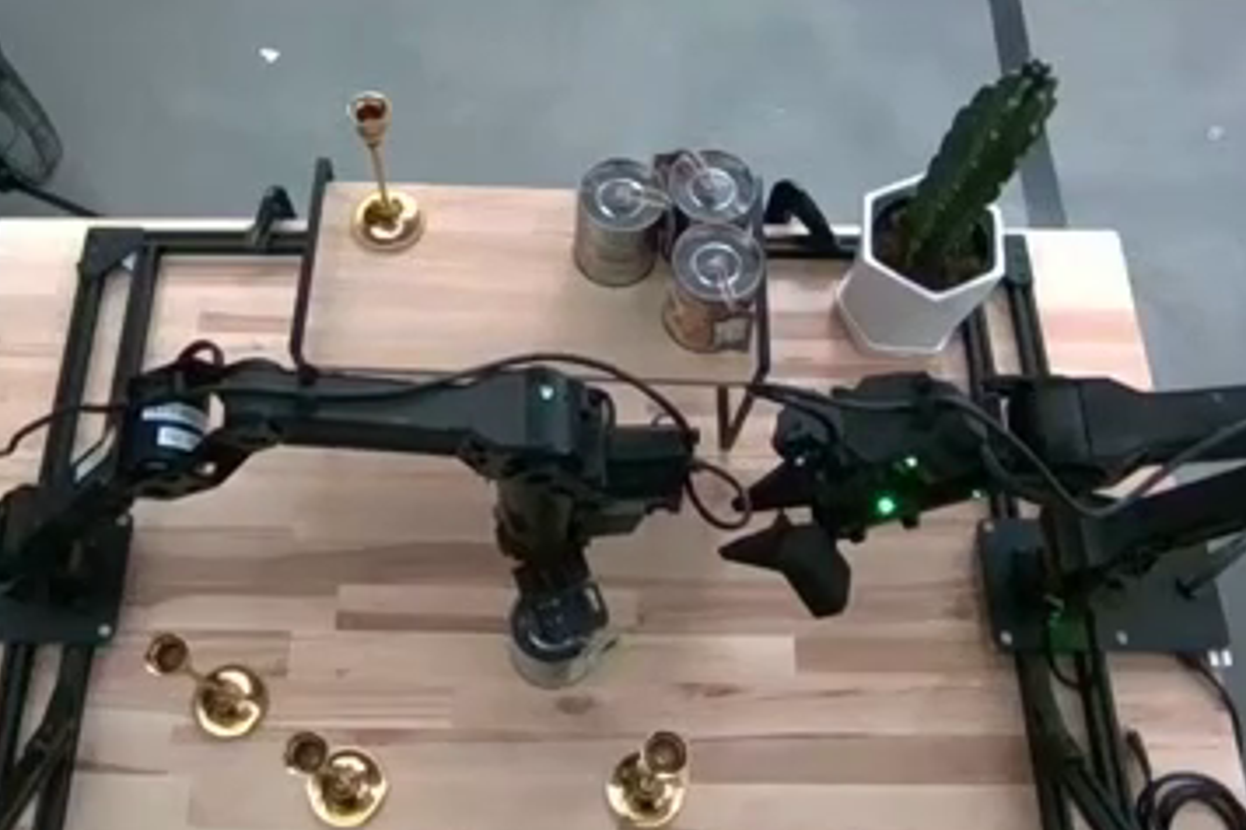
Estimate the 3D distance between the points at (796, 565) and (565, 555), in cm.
20.7
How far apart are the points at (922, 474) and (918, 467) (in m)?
0.01
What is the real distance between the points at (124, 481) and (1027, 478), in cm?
58.1
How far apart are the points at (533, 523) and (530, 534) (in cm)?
1.7
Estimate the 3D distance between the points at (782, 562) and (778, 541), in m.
0.02
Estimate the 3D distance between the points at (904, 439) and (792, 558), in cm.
11.5
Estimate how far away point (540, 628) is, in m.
0.84
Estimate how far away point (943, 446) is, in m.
0.70
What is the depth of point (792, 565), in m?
0.75
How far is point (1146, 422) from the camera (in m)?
0.70
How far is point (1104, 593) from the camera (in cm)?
91.0
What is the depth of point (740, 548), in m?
0.83
